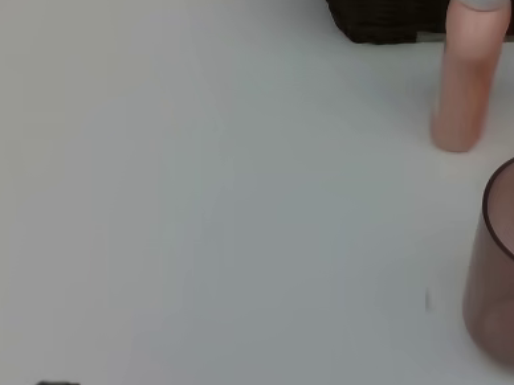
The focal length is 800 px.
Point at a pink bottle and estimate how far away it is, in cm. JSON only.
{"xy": [480, 4], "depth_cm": 41.1}
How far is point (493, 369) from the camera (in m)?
0.404
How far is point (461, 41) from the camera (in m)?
0.425
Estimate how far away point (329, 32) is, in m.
0.547
